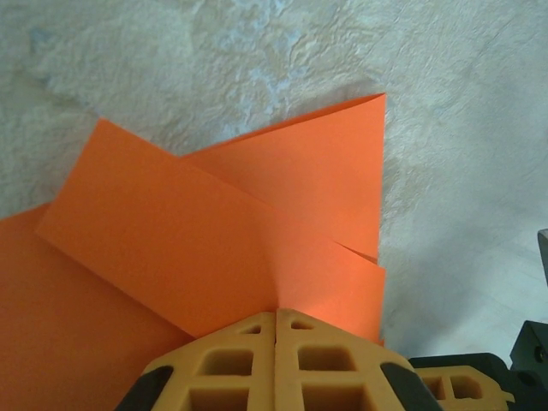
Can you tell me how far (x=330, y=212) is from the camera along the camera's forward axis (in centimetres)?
9.0

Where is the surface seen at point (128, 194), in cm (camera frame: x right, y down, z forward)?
(-2.4, -0.1, 5.6)

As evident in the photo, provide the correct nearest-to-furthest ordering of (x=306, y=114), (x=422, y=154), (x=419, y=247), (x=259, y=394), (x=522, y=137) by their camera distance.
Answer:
(x=259, y=394) < (x=306, y=114) < (x=422, y=154) < (x=419, y=247) < (x=522, y=137)

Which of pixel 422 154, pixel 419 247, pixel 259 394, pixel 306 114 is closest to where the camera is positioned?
pixel 259 394

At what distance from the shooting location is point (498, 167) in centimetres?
14.8

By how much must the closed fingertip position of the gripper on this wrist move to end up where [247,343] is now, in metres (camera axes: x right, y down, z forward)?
(-0.006, -0.004, -0.021)

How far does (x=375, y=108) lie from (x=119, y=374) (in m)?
0.084

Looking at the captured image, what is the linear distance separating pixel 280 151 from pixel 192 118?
2.1cm

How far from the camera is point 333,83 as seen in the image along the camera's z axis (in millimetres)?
77

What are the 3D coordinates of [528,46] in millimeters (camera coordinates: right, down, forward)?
(98, -59, 125)

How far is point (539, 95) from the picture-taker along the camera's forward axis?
0.482 feet

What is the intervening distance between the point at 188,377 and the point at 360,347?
0.114 ft

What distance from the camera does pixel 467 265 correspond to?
16.9cm

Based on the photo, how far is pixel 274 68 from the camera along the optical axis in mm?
67

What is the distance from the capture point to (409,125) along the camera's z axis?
99 millimetres

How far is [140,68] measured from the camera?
0.174 feet

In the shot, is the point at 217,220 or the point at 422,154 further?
the point at 422,154

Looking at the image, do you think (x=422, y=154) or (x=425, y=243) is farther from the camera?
(x=425, y=243)

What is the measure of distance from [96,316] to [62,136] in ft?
0.104

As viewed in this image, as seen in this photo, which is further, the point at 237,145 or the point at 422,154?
the point at 422,154

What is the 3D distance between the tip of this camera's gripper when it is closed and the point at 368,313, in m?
0.043

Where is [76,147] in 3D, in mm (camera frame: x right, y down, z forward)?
(-30, -9, 52)

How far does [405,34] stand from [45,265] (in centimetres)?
9.4

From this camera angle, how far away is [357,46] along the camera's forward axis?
0.253 ft

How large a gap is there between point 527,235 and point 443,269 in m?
0.105

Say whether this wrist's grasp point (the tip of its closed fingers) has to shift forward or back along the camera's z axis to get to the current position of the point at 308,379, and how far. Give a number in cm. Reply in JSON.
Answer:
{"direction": "back", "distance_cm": 3.5}

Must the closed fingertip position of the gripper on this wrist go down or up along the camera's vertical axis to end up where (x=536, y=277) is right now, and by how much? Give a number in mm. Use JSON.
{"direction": "down", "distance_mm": 27}
